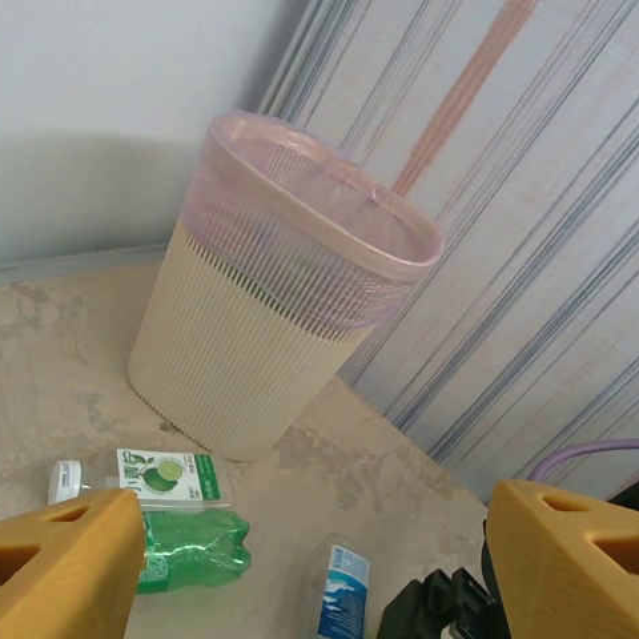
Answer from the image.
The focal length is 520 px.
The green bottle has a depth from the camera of 0.415 m.
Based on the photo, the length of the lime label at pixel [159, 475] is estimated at 0.090 m.
